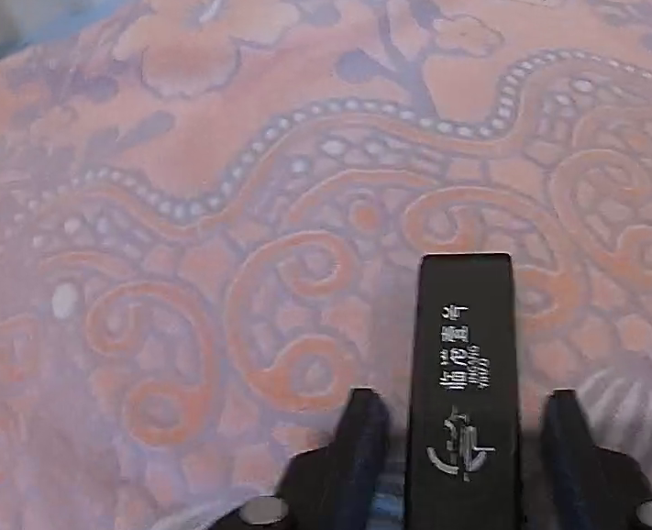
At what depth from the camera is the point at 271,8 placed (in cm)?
22.7

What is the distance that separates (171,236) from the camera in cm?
17.2

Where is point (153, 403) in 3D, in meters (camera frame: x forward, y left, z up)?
(0.137, 0.045, -0.034)

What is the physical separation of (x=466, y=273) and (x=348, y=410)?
0.04 m

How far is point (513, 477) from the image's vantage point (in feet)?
0.33

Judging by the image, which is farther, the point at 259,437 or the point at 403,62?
the point at 403,62

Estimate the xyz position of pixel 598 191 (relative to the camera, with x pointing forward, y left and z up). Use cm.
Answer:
(15.6, -8.2, 2.3)

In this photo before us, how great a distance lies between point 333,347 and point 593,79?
0.15 meters

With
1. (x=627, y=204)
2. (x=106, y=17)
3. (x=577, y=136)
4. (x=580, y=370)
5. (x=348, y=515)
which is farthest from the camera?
(x=106, y=17)

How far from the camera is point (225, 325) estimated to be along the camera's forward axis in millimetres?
148

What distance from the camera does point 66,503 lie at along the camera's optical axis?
123 millimetres

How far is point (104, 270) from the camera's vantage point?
168 millimetres

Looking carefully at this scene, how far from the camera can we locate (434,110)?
0.625 ft

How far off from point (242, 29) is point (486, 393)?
0.588 ft

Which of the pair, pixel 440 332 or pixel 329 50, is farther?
pixel 329 50

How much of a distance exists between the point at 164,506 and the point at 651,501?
4.03 inches

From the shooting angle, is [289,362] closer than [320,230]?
Yes

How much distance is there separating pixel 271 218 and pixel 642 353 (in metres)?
0.11

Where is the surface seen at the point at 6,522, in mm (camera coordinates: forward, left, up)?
(121, 89, -65)

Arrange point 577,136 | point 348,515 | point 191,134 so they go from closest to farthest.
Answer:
1. point 348,515
2. point 577,136
3. point 191,134

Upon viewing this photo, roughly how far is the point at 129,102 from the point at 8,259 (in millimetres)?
85

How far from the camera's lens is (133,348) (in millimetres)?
148

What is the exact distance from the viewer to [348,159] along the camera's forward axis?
7.13 inches
